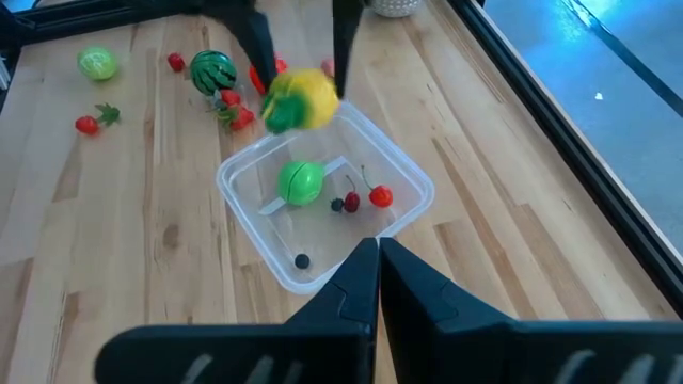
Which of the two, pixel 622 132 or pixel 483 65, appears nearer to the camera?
pixel 483 65

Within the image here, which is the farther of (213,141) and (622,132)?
(622,132)

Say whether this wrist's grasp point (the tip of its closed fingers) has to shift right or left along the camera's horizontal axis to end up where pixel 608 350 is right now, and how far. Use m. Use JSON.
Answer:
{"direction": "right", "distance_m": 0.016}

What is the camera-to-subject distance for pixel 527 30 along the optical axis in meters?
1.911

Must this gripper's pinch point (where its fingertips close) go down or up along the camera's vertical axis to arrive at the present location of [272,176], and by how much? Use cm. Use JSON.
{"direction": "up", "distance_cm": 4.0}

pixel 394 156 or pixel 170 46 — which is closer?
pixel 394 156

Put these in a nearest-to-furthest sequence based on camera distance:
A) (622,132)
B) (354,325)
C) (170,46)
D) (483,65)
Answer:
(354,325) < (483,65) < (170,46) < (622,132)

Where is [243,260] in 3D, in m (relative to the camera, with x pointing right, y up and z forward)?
(-0.110, -0.073, 0.376)

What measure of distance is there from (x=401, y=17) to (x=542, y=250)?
0.425 m

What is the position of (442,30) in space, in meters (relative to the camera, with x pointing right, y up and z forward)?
(0.156, 0.261, 0.550)

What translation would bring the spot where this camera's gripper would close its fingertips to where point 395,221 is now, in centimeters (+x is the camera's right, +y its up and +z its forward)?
(4.6, -1.3, 28.0)

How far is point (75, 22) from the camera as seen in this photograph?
59.0 centimetres

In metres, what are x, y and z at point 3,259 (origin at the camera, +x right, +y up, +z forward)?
(-0.388, -0.075, 0.390)

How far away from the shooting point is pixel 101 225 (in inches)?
15.98

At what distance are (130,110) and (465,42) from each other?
1.686 ft

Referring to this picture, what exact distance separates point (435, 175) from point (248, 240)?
233 millimetres

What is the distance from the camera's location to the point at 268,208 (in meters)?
0.406

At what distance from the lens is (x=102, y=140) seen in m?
0.473

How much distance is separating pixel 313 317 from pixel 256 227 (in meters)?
0.347

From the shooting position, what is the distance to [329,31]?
0.565m

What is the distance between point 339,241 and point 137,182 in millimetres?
271

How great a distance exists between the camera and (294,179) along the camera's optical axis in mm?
375

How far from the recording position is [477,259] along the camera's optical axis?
0.364 meters

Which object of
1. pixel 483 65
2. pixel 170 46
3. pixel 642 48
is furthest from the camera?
pixel 642 48

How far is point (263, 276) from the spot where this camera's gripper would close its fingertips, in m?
0.283

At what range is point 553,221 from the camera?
381mm

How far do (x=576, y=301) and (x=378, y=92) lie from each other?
344 mm
